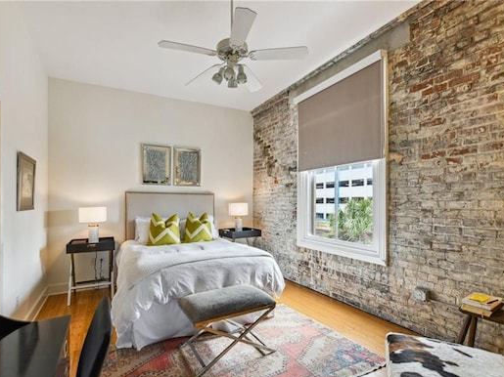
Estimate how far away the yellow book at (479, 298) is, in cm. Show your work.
Endpoints: (469, 295), (492, 300)
True span ≈ 16.3 cm
Span in the image = sqrt((492 - 469)^2 + (300 - 295)^2) = 24 px
Focal length ≈ 260 px
Depth = focal length * true span / span in the image = 260 * 16.3 / 24 = 176.6 cm
